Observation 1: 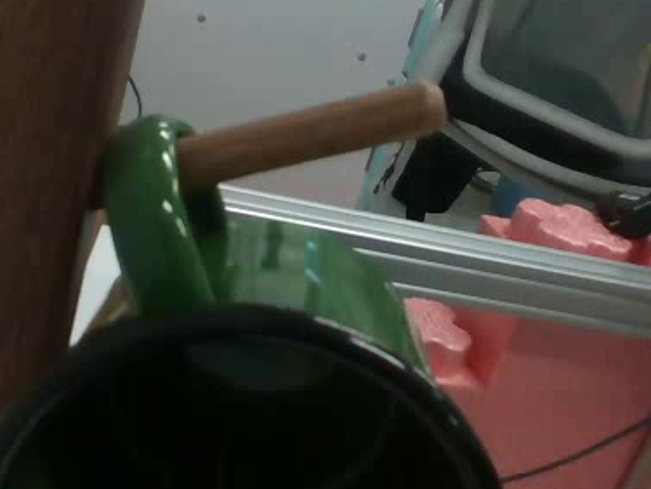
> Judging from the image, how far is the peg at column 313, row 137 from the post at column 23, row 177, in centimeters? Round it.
5
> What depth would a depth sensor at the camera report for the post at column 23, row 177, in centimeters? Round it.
17
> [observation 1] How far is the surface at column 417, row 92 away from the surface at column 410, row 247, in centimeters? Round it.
89
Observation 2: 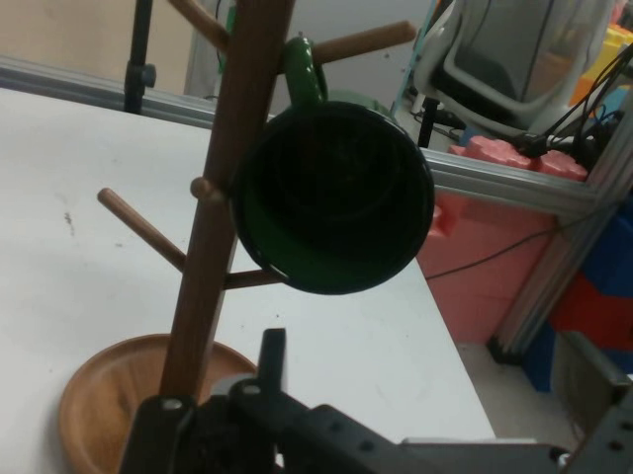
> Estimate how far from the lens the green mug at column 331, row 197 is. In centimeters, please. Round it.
35
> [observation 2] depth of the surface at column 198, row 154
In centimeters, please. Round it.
78
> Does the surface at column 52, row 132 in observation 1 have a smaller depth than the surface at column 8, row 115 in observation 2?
Yes
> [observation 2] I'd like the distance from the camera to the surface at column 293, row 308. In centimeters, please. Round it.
57
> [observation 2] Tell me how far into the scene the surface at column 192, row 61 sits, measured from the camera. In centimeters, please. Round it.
111
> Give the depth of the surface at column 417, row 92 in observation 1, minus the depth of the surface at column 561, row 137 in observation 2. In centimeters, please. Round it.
-124
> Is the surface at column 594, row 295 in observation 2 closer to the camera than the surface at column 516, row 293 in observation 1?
No
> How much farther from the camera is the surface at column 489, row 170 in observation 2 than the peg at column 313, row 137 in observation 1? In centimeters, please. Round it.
101
